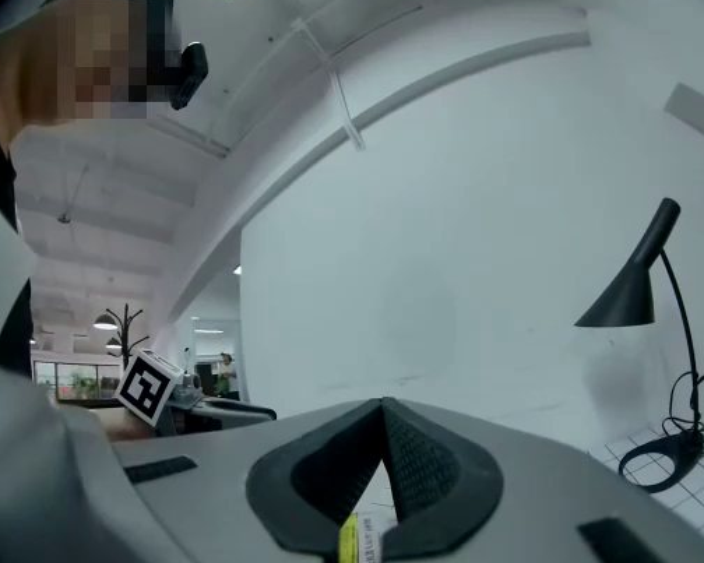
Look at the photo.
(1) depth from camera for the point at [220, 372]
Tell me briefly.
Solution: 157.1 inches.
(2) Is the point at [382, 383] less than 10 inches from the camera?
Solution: no
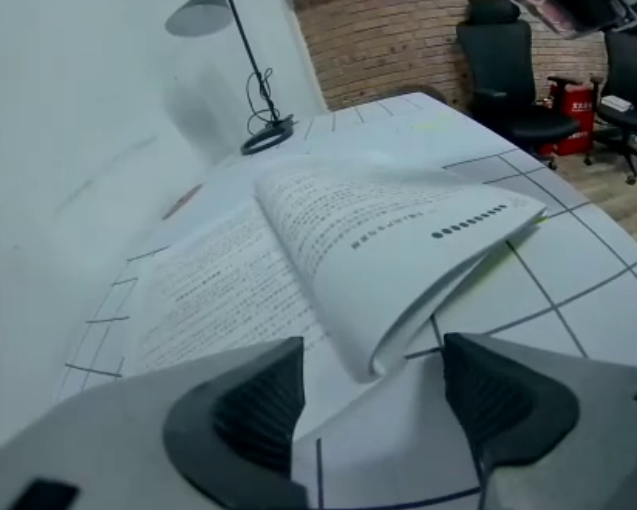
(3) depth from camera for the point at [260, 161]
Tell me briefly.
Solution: 19.0 inches.
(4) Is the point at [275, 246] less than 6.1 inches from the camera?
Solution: no
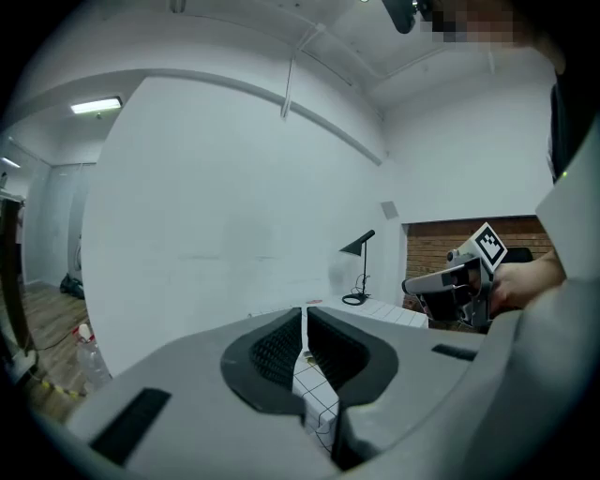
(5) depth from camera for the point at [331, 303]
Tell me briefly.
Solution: 34.2 inches.
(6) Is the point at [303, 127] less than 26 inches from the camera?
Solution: no
